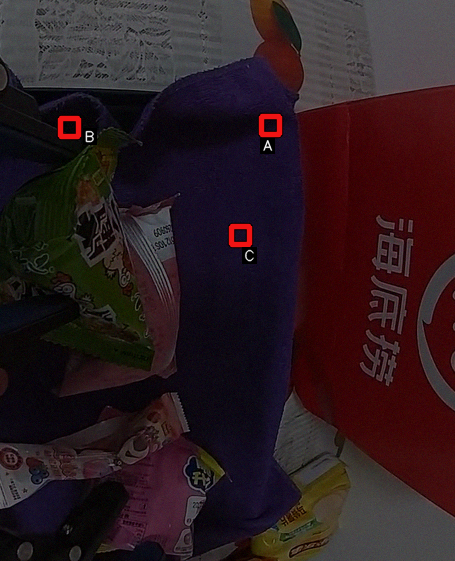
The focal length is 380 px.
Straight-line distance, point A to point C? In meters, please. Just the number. 0.065
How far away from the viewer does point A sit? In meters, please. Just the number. 0.193
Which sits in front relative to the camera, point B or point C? point B
